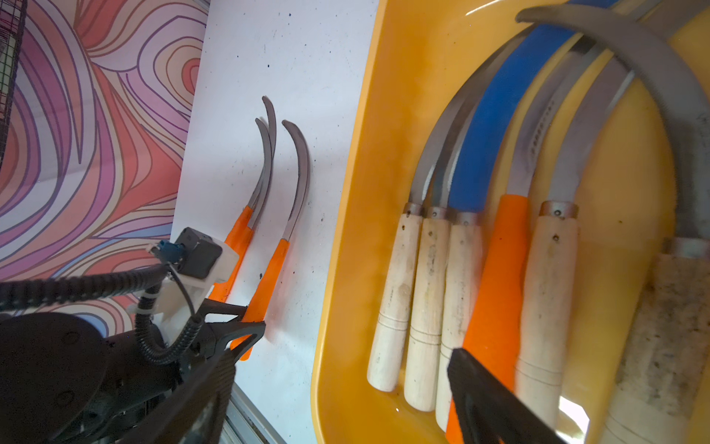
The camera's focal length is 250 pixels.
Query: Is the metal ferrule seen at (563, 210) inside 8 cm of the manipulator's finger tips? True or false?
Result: false
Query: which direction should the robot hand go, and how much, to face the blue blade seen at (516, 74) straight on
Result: 12.0 cm right, 9.7 cm up
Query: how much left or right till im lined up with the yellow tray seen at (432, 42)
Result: 7.4 cm right
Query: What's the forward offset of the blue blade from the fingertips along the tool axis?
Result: 13.8 cm
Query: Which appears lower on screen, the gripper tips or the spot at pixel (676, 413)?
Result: the spot at pixel (676, 413)
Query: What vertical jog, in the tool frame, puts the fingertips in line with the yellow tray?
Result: 12.2 cm up
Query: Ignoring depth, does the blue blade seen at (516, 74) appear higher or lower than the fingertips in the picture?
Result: higher
